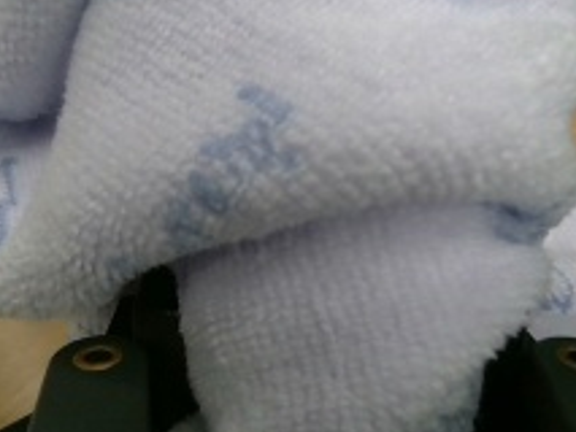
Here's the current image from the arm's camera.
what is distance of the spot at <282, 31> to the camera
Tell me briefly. 2.6 inches or so.
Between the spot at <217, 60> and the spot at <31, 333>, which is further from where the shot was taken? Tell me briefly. The spot at <31, 333> is further away.
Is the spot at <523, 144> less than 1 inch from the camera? No.
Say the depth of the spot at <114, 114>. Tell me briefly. About 2.6 inches.
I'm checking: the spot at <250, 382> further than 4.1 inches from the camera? No.
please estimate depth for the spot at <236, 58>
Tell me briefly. Looks like 2.5 inches.
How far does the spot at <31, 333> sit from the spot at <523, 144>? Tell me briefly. Around 8.5 inches, point to point.
